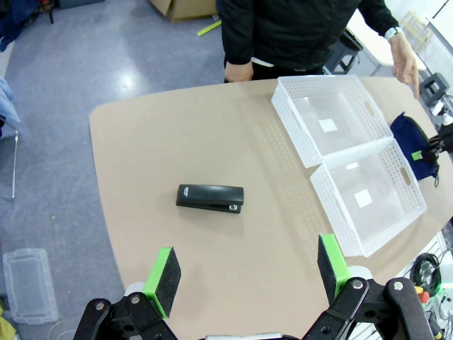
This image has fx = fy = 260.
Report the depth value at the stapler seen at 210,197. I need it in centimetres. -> 42.7
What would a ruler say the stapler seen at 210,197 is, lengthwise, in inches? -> 4.4
